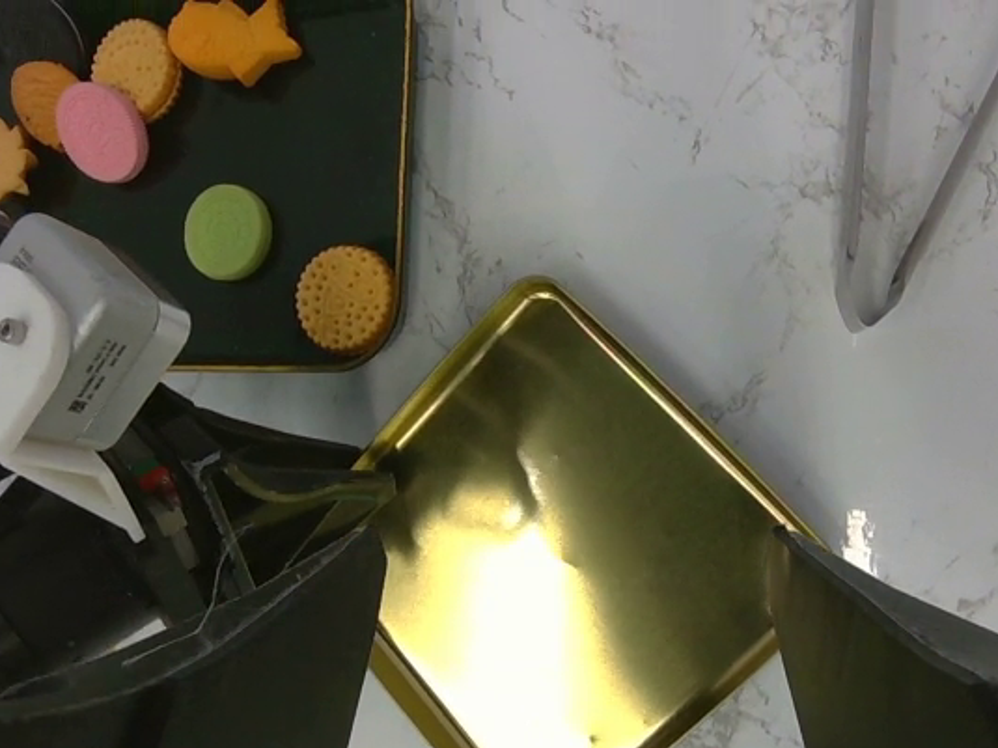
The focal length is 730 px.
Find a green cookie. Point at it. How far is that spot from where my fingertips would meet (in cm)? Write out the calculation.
Where the fingertips would meet: at (571, 551), depth ≈ 14.9 cm
Green cookie: at (230, 224), depth ≈ 33.6 cm
Forward = object depth - fingertip depth = 33.6 - 14.9 = 18.7 cm
Right of the fingertips ≈ -16.1 cm
Down from the fingertips ≈ -12.5 cm
Straight-line distance = √(forward² + right² + down²) = √(18.7² + (-16.1)² + (-12.5)²) = 27.7 cm
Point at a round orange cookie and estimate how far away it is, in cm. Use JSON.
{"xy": [133, 60], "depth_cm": 34.6}
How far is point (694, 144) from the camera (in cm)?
29.3
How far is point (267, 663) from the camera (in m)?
0.095
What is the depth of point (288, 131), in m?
0.340
